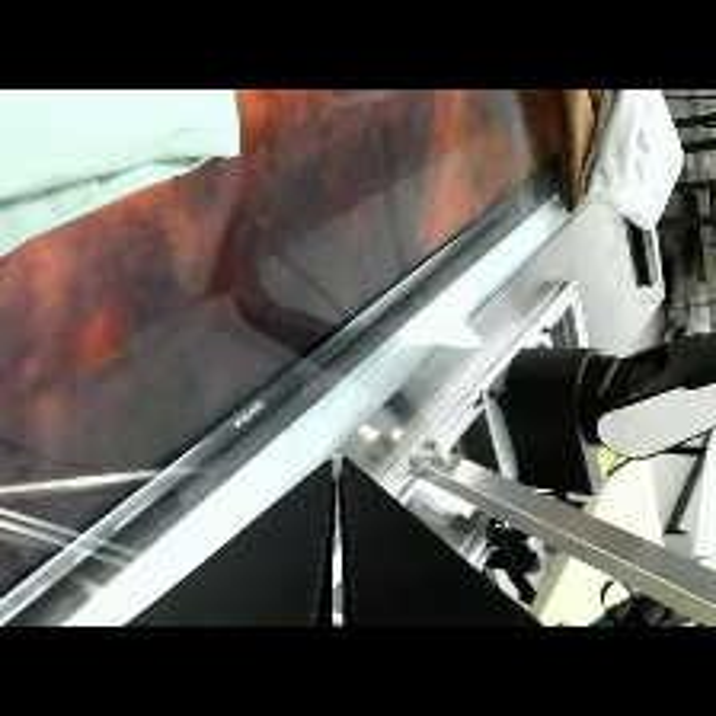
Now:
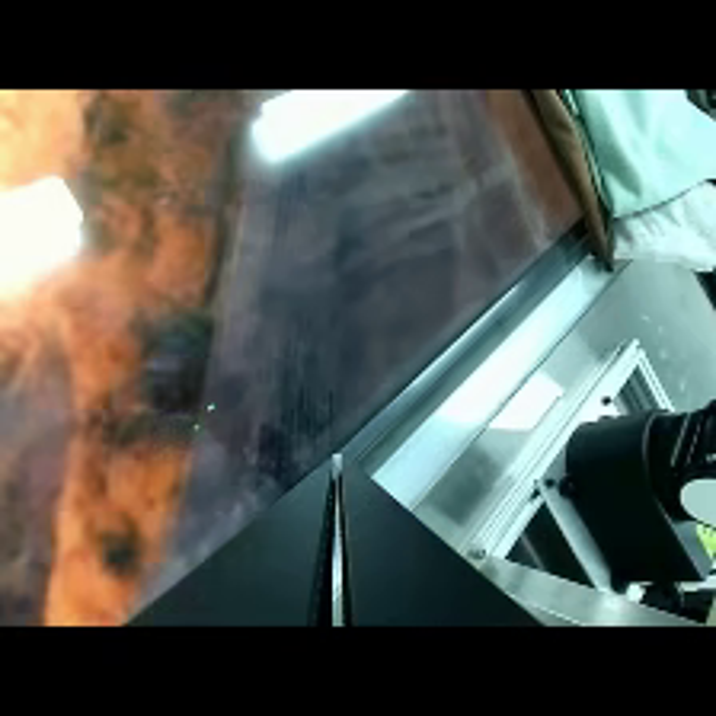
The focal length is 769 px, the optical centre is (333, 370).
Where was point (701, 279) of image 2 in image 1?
[631, 234]
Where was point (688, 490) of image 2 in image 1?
[607, 420]
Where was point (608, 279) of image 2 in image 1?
[567, 219]
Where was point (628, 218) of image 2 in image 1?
[597, 170]
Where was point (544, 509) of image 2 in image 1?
[483, 415]
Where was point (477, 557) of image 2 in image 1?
[429, 448]
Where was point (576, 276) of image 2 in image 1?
[543, 212]
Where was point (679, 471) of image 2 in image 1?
[603, 401]
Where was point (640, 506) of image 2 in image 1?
[562, 427]
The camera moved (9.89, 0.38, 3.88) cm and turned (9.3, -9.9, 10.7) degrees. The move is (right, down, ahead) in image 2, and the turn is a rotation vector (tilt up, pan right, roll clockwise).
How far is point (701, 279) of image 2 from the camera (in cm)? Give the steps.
Match in image 1: (631, 234)
Lens distortion: small
With the camera's turn undone = (631, 234) rotated by (-9.3, 9.9, -10.7) degrees = (765, 285)
Parallax in x = 765 - 701 = 64 px
Pixels from centre = 765 - 333 = 432 px
Depth = (focal length * move right - pixels from centre * move ahead) / parallax = (769 * 9.89 - 432 * 3.88) / 64 = (7605.41 - 1676.16) / 64 = 5929.25 / 64 = 92.6 cm
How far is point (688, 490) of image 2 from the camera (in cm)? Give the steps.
Match in image 1: (607, 420)
Lens distortion: small
With the camera's turn undone = (607, 420) rotated by (-9.3, 9.9, -10.7) degrees = (793, 486)
Parallax in x = 793 - 688 = 105 px
Pixels from centre = 793 - 333 = 460 px
Depth = (focal length * move right - pixels from centre * move ahead) / parallax = (769 * 9.89 - 460 * 3.88) / 105 = (7605.41 - 1784.8) / 105 = 5820.61 / 105 = 55.4 cm
